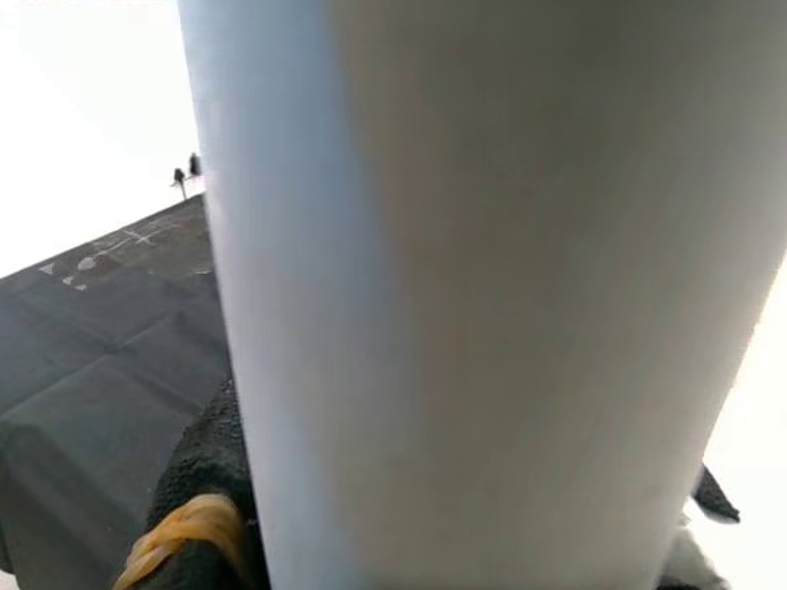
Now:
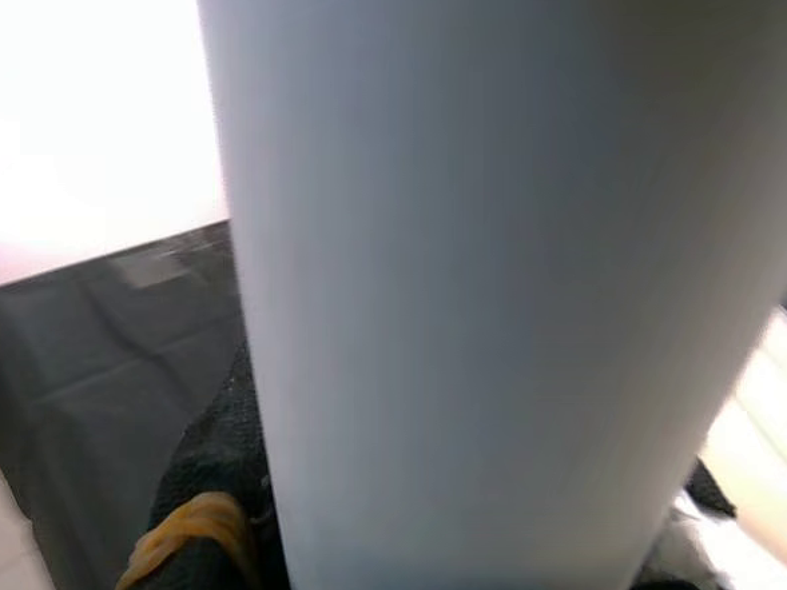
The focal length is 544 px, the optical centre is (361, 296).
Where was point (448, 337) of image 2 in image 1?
out of view
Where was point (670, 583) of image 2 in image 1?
on the gripper
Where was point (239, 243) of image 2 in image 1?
moved
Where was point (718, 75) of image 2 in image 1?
out of view
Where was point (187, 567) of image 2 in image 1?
on the gripper
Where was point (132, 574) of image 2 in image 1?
on the gripper
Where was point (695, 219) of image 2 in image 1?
out of view
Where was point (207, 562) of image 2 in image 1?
on the gripper
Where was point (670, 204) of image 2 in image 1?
out of view
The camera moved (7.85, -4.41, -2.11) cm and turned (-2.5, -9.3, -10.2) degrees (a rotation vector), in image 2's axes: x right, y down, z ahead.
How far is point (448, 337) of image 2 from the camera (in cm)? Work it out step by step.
Same point in image 1: out of view, so can't triangulate
Depth ≈ 4.4 cm
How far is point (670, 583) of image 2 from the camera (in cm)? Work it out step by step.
Same point in image 1: it moves with the camera, so can't triangulate
Depth ≈ 6.5 cm
